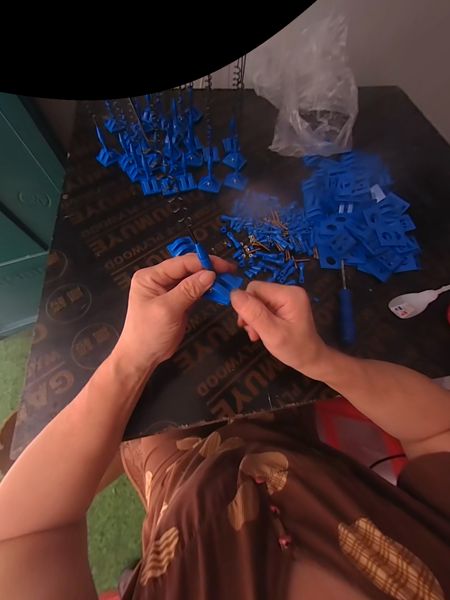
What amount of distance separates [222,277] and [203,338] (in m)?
0.129

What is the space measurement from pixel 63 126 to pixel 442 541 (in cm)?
88.7

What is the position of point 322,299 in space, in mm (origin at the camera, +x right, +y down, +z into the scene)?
(157, -1, 353)

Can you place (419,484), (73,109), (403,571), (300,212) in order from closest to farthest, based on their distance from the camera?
(403,571) < (419,484) < (300,212) < (73,109)

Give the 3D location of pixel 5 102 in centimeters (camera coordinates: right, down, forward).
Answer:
(-44.3, -39.7, 43.9)

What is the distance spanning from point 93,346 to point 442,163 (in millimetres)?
750

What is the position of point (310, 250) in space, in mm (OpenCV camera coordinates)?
(153, -88, 388)

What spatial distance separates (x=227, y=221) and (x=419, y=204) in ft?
1.268

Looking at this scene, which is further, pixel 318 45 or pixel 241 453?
pixel 318 45

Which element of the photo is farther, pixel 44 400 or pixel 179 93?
pixel 179 93

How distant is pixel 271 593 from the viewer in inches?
5.80

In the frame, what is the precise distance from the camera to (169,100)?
0.463 m

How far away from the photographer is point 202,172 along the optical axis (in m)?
0.476

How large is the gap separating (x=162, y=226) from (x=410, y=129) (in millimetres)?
630

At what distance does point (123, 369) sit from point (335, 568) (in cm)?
22.0

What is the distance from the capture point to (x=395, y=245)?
38.3 cm

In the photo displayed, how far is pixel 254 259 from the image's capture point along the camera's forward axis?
0.373 m

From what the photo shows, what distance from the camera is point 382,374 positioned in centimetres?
24.2

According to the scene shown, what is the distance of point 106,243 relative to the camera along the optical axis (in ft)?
1.225

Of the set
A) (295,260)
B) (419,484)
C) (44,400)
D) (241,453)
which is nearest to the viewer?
(419,484)

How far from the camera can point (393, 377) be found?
24.8 centimetres

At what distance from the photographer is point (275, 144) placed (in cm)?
48.8

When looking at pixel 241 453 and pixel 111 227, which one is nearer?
pixel 241 453
